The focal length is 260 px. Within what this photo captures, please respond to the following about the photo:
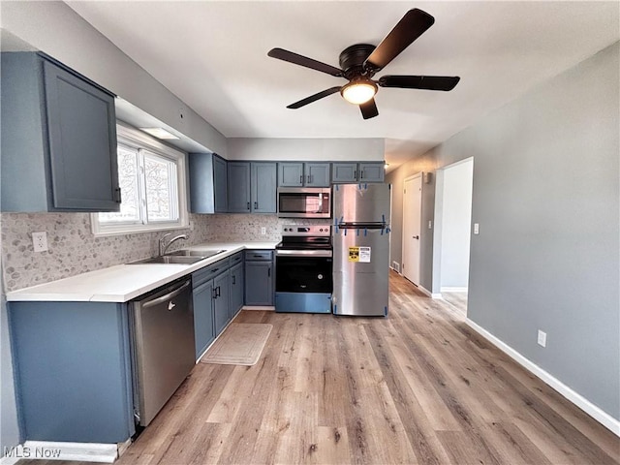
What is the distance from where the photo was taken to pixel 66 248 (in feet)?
5.51

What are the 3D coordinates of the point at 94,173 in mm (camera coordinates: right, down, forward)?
(-1280, -348, 1535)

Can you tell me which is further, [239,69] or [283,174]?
[283,174]

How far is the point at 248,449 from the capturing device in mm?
1464

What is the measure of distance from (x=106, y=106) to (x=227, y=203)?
2234 millimetres

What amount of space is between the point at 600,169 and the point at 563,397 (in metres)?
1.65

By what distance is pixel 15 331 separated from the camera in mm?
1379

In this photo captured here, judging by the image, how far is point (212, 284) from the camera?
8.40 feet

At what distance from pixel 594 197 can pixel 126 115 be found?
3.45 metres

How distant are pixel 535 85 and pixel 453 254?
293 centimetres

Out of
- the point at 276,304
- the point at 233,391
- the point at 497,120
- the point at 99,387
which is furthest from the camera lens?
the point at 276,304

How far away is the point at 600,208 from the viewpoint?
67.4 inches

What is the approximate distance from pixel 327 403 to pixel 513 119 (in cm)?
295

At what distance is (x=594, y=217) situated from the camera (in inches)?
68.6

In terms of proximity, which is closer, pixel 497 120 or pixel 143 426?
pixel 143 426

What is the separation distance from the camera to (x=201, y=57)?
182 cm

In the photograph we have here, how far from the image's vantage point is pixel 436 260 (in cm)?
410

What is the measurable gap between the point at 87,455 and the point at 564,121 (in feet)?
12.5

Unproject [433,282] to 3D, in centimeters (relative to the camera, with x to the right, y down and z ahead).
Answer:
(197, 80, 412)

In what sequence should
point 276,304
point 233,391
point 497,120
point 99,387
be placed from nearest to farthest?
point 99,387 → point 233,391 → point 497,120 → point 276,304

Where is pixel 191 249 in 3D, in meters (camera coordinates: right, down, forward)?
(-1.38, 0.20, 3.01)

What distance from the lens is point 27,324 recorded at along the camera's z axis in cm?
138
